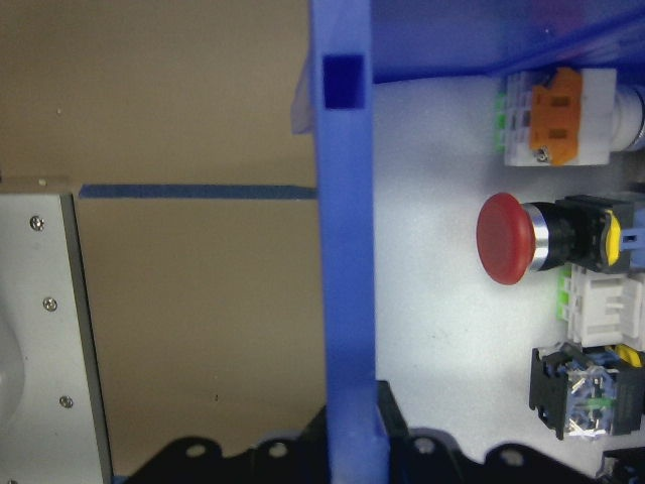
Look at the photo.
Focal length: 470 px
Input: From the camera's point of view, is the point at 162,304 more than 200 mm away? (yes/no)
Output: yes
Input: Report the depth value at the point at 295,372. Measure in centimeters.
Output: 34.9 cm
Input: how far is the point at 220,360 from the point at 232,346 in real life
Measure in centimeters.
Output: 1.6 cm
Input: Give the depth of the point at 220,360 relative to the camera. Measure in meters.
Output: 0.353 m
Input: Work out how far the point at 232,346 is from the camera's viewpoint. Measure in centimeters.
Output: 34.9 cm
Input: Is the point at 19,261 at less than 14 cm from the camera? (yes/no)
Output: no
